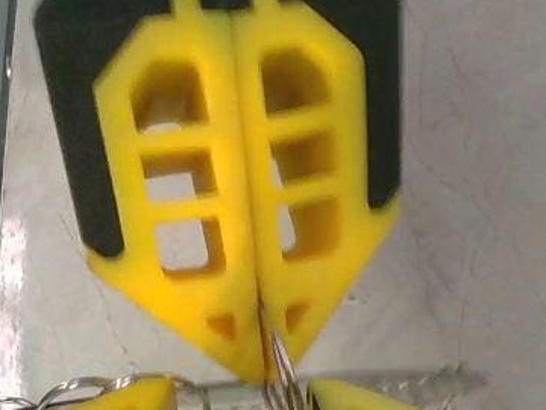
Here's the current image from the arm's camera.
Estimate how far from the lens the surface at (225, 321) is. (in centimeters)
around 9.7 cm
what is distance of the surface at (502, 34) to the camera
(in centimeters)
around 35.0 cm
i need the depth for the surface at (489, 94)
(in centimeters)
around 33.2 cm
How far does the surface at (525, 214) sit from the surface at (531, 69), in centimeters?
around 9.2 cm
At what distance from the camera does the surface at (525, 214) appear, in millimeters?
around 304 mm
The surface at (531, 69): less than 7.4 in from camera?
no
